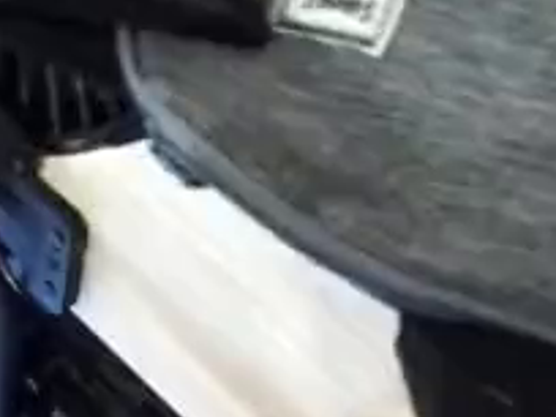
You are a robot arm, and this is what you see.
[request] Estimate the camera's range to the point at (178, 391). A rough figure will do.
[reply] 0.46 m
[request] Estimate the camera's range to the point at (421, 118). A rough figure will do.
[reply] 0.22 m
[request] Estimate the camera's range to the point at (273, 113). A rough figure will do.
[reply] 0.22 m
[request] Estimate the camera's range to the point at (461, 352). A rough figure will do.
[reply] 0.17 m
